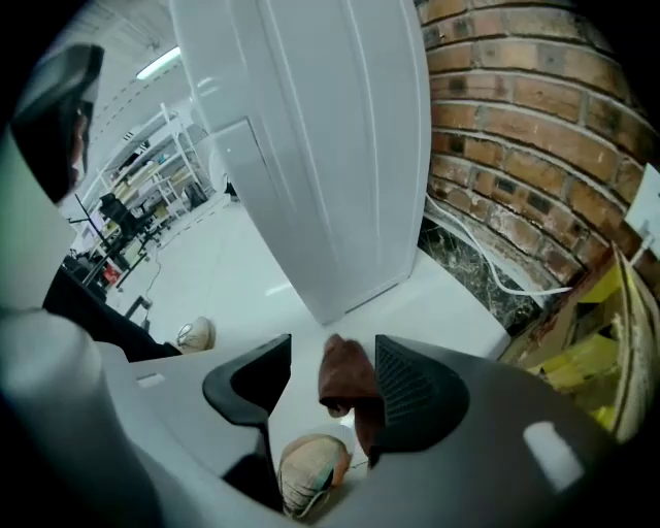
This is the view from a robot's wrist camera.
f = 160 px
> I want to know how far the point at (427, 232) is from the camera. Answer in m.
0.414
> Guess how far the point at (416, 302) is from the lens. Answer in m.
0.358
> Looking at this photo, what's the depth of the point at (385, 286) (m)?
0.379
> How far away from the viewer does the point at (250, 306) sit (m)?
0.456
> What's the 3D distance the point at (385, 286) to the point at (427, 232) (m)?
0.210
